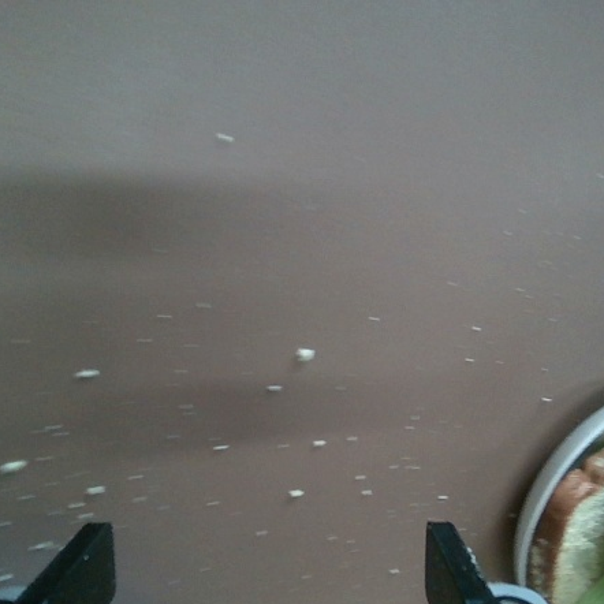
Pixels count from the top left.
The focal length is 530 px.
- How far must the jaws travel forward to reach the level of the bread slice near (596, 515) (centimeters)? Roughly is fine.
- Measured along the approach axis, the fingertips are short of the bread slice near (596, 515) by 14 centimeters.
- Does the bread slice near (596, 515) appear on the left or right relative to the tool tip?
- Compared with the jaws, the bread slice near (596, 515) is off to the right.
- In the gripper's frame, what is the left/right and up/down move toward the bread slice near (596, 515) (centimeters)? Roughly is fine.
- In the gripper's frame, pointing the fingers straight at the bread slice near (596, 515) calls for a shift of 18 centimeters right and 6 centimeters down.
